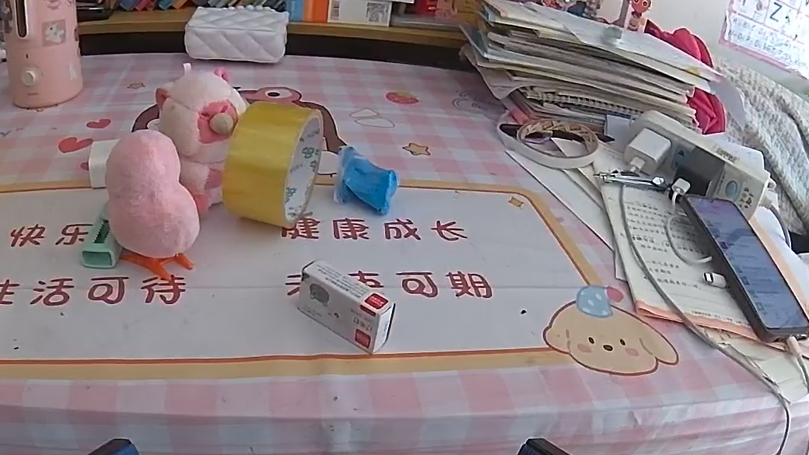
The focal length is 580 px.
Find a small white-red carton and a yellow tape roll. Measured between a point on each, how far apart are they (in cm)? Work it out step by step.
Small white-red carton: at (335, 299), depth ≈ 31.8 cm
Yellow tape roll: at (274, 148), depth ≈ 35.1 cm
Difference in the image plane ≈ 10.1 cm
Depth difference = 35.1 - 31.8 = 3.3 cm
Distance = sqrt(difference in the image plane^2 + depth difference^2) = sqrt(10.1^2 + 3.3^2) = 10.6 cm
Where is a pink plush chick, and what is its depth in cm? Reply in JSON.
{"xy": [153, 218], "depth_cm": 32.2}
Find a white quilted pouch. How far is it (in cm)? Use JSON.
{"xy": [218, 33], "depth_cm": 63.1}
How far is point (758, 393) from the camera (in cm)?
32.0
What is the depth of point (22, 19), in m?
0.473
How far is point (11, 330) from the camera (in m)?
0.304
